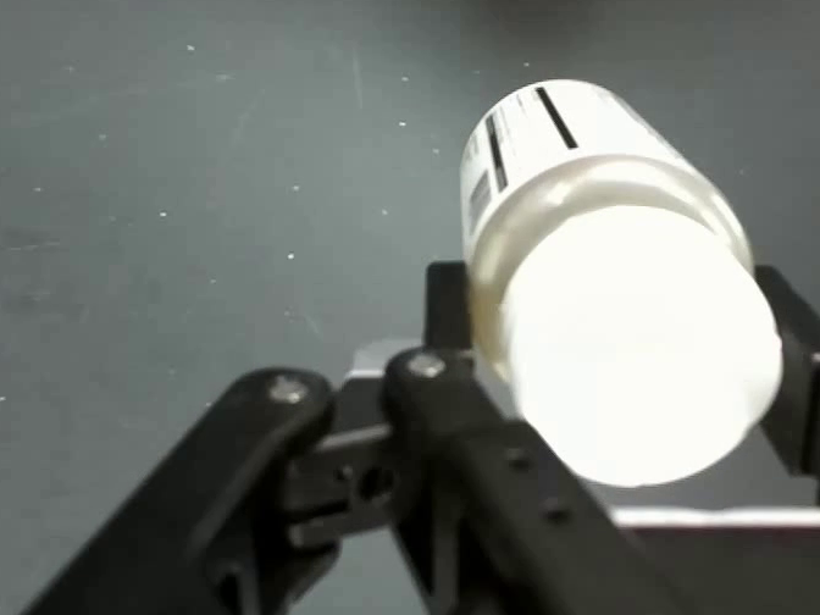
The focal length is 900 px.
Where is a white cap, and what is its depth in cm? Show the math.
Position in the image: (643, 345)
Endpoints: (544, 240), (731, 451)
Size in pixels = sqrt((731 - 544)**2 + (451 - 240)**2) = 282 px
Real size ~ 4.3 cm
Depth = focal length * real size / size in pixels = 900 * 4.3 / 282 = 13.7 cm
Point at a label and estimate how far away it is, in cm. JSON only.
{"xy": [563, 122], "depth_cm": 18.2}
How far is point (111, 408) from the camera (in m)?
0.41
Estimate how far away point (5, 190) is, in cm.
37.7
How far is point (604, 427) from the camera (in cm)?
13.8
